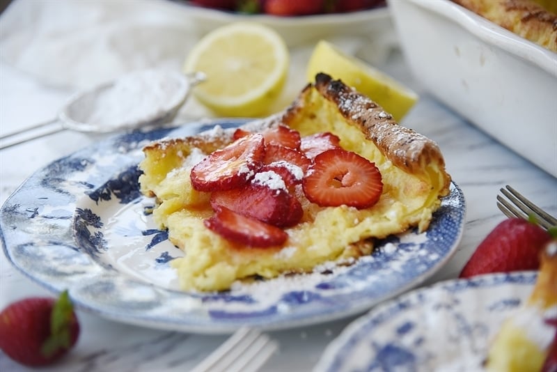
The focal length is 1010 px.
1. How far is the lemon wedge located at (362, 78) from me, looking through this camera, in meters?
0.564 meters
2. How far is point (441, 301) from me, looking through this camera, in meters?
0.364 meters
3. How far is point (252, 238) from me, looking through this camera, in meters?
0.410 meters
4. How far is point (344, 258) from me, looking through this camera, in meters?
0.415 meters
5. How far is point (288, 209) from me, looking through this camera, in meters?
0.427 meters
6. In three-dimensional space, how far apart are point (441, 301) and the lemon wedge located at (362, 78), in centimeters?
22.4 centimeters
